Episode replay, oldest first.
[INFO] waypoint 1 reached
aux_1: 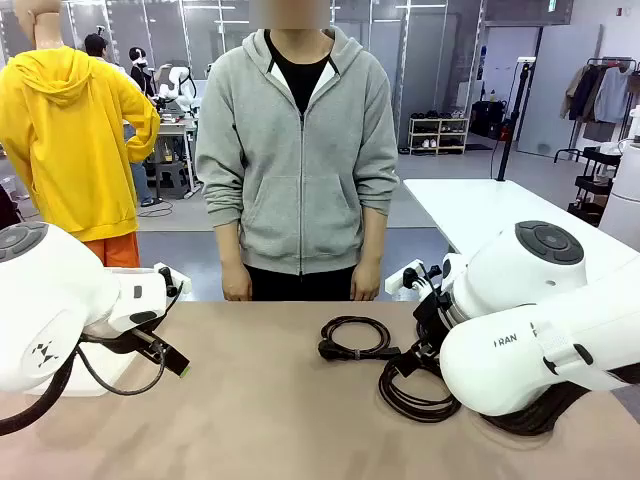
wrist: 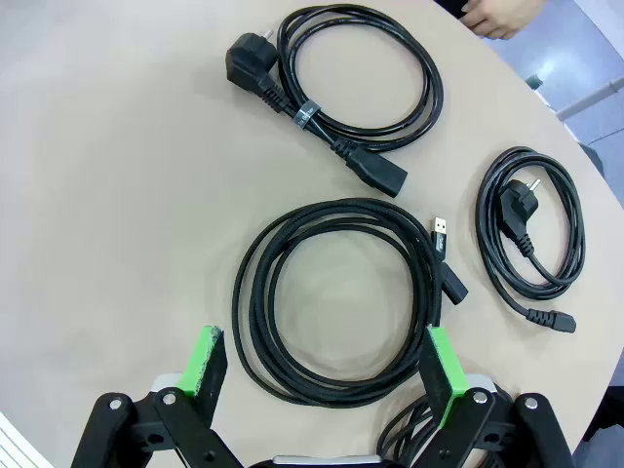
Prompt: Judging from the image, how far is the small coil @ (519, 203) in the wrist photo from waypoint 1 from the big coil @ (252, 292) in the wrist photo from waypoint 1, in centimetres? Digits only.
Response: 23.0

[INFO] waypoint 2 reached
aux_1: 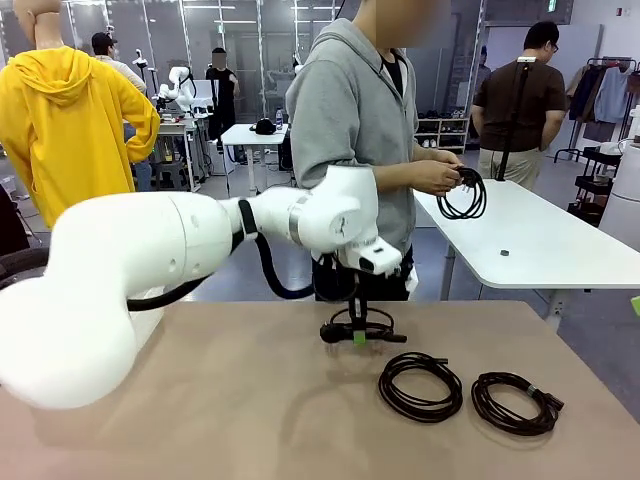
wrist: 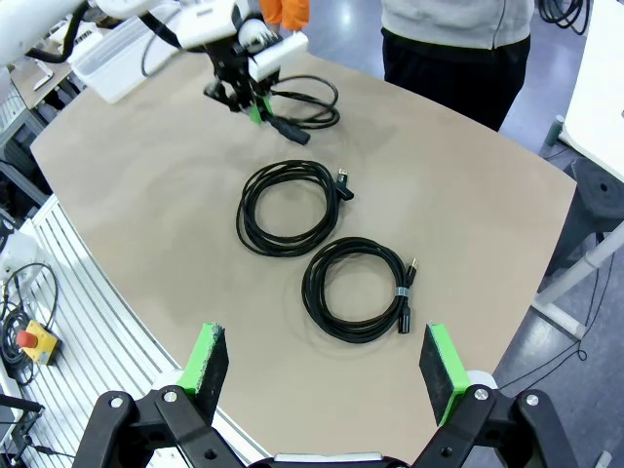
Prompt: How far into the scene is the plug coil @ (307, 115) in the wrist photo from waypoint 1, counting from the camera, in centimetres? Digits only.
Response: 25.0

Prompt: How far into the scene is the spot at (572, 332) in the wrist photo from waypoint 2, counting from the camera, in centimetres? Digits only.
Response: 109.7

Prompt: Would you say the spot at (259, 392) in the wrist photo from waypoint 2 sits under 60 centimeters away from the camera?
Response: yes

